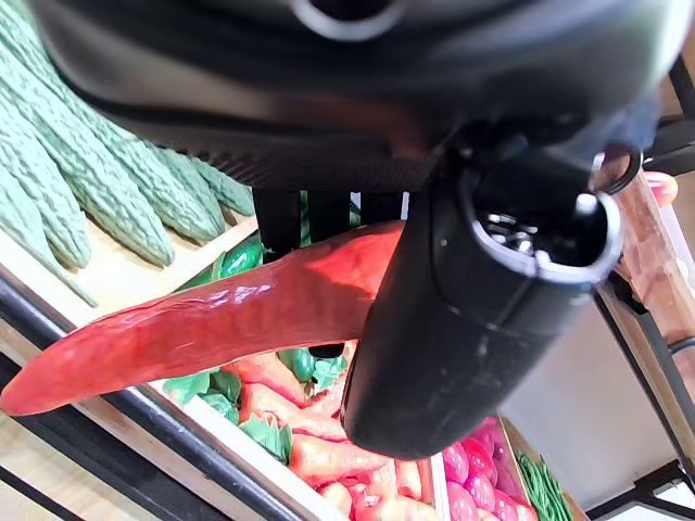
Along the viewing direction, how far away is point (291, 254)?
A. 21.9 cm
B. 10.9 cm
B

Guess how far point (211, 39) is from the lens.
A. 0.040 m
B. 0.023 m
A

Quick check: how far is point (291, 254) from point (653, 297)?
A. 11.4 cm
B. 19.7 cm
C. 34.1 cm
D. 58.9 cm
D

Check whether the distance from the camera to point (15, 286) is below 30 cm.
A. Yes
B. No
A

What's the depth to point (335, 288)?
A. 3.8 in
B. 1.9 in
A

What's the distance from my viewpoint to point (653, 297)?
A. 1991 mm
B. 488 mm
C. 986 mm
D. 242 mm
B

